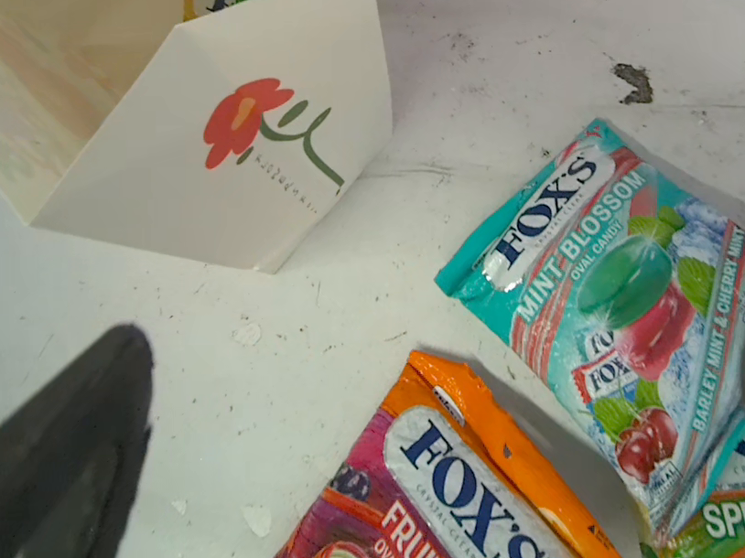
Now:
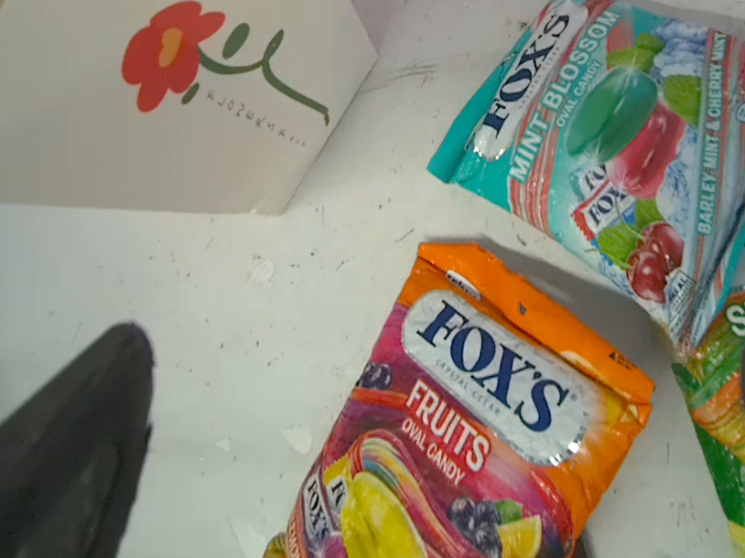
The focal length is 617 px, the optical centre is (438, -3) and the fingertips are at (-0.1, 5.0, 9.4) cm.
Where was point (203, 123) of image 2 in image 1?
[245, 182]
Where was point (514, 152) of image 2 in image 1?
[525, 290]
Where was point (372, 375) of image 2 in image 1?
[349, 480]
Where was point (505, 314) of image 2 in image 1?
[489, 451]
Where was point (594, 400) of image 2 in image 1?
out of view
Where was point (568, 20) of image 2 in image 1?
[595, 169]
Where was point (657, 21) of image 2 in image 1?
[680, 196]
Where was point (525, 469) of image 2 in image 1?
out of view
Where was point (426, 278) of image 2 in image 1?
[414, 390]
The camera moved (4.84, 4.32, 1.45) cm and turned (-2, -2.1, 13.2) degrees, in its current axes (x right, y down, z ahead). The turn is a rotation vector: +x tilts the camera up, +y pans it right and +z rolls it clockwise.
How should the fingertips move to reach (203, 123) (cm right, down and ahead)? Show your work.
Match in image 1: (245, 182)
Lens distortion: small
With the camera's turn undone = (245, 182) rotated by (2, 2.1, -13.2) degrees = (315, 193)
Disparity in x = 315 − 203 = 112 px
Pixels from centre = 315 − 438 = -123 px
Depth = (focal length × move right − pixels from centre × move ahead) / disparity = (617 × 4.84 − (-123) × 1.45) / 112 = (2986.28 − (-178.35)) / 112 = 3164.63 / 112 = 28.3 cm
Right of the camera ≈ -10.8 cm
Down from the camera ≈ 5.4 cm
From the fingertips = (right, down, depth) − fingertips = (-10.8, 5.4, 28.3) − (-0.1, 5.0, 9.4) = (-10.7, 0.4, 18.9) cm
Is that point where the fingertips would close? no
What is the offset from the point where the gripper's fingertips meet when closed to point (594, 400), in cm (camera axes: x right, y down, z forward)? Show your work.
Match in image 1: out of view, so can't triangulate
Depth by eye ≈ 24.0 cm
Right of the camera ≈ 6.1 cm
Down from the camera ≈ 14.7 cm
From the fingertips = (right, down, depth) − fingertips = (6.1, 14.7, 24.0) − (-0.1, 5.0, 9.4) = (6.2, 9.7, 14.6) cm
Is that point where the fingertips would close? no
